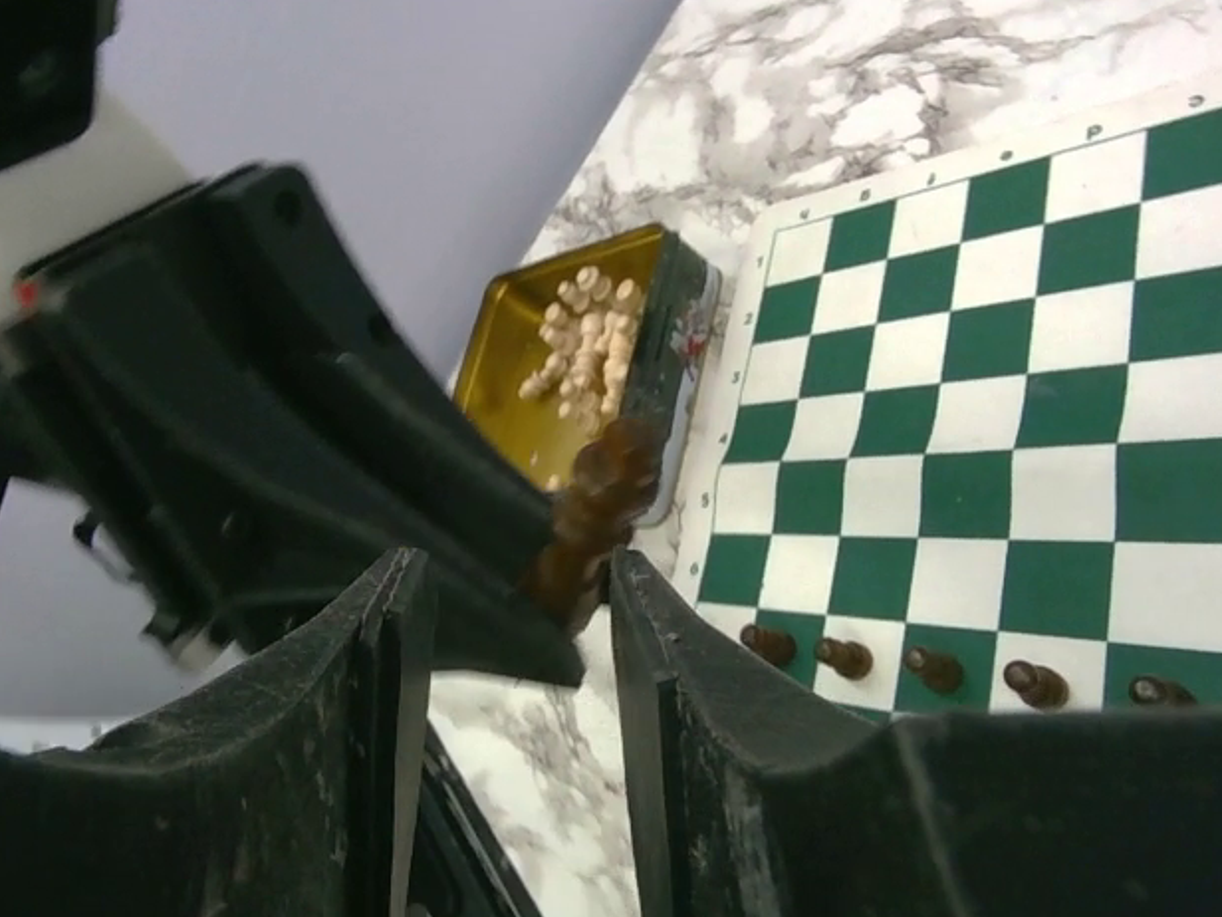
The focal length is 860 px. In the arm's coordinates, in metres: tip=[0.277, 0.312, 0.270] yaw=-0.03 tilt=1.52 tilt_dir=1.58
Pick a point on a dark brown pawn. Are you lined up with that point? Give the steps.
Dark brown pawn: pixel (1032, 679)
Where the gripper would land if lowered straight down: (1041, 818)
Gap right in the picture ~ 0.016 m
Gap up in the picture ~ 0.040 m
Picture right, in the arm's axes = (cos(yaw), sin(yaw)) = (cos(-0.03), sin(-0.03)) = (1.000, -0.030)
Picture up, in the arm's axes = (-sin(yaw), cos(yaw)) = (0.030, 1.000)
Move = gap right * picture right + gap up * picture up = 0.016 * (1.000, -0.030) + 0.040 * (0.030, 1.000) = (0.017, 0.040) m
Target = tip + move = (0.277, 0.312) + (0.017, 0.040) = (0.294, 0.352) m
Distance to move = sqrt(0.017**2 + 0.040**2) = 0.043 m
Lined up (within 0.02 m)? 0.043 >= 0.02, so no
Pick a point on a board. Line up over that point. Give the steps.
Board: pixel (1038, 459)
Where the gripper would land if lowered straight down: (1041, 818)
Gap right in the picture ~ 0.043 m
Gap up in the picture ~ 0.127 m
Picture right, in the arm's axes = (cos(yaw), sin(yaw)) = (cos(-0.03), sin(-0.03)) = (1.000, -0.030)
Picture up, in the arm's axes = (-sin(yaw), cos(yaw)) = (0.030, 1.000)
Move = gap right * picture right + gap up * picture up = 0.043 * (1.000, -0.030) + 0.127 * (0.030, 1.000) = (0.047, 0.126) m
Target = tip + move = (0.277, 0.312) + (0.047, 0.126) = (0.324, 0.438) m
Distance to move = sqrt(0.047**2 + 0.126**2) = 0.134 m
Lined up before moving (within 0.02 m)? 0.134 >= 0.02, so no
